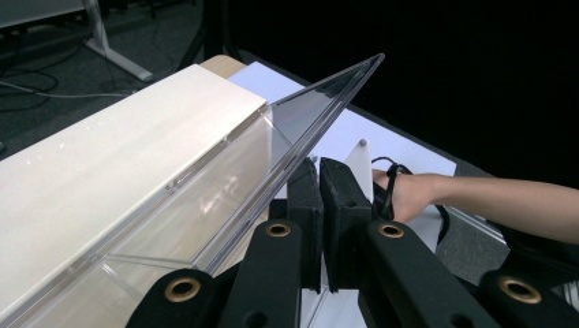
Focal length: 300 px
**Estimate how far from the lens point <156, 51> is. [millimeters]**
1941 millimeters

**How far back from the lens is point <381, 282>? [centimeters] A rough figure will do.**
6 centimeters

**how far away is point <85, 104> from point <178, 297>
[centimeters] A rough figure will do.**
180 centimeters

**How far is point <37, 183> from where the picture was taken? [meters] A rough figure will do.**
0.13 meters

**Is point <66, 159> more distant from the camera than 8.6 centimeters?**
Yes

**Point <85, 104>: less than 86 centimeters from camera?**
No

